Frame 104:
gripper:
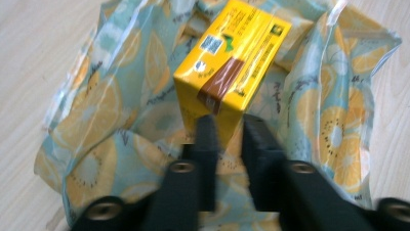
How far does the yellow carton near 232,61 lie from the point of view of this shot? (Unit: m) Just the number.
0.116

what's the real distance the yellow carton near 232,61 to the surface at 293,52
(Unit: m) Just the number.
0.126

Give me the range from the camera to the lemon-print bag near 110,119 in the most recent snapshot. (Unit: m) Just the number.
0.137

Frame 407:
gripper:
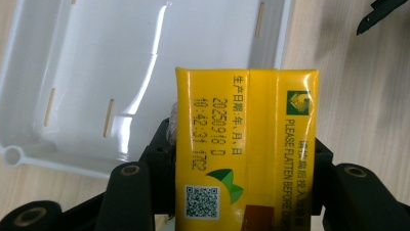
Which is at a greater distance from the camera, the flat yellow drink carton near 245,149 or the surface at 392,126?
surface at 392,126

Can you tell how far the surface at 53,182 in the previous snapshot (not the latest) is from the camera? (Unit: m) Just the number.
0.139

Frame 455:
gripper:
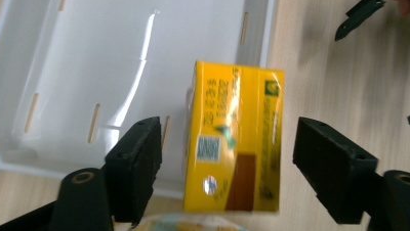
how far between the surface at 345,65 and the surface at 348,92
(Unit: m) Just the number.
0.027

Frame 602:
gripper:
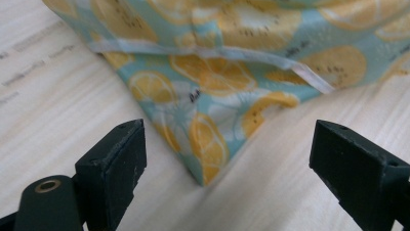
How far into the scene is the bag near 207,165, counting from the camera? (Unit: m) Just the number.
0.114

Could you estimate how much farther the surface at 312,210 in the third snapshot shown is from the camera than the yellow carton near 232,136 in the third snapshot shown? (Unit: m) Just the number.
0.105

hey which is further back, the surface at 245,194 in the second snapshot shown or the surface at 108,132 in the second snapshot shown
surface at 108,132 in the second snapshot shown

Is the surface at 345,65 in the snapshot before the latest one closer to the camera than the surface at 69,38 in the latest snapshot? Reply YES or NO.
NO.

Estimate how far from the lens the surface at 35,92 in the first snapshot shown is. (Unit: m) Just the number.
0.229

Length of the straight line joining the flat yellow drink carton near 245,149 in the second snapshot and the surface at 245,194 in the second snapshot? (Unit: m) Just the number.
0.013

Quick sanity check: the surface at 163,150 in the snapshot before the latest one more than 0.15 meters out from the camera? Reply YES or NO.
YES.

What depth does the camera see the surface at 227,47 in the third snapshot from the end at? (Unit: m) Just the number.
0.210

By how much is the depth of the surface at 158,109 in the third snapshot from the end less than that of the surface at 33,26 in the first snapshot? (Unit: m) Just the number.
0.054

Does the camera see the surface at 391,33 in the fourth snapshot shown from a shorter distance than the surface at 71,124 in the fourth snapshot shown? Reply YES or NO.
YES.

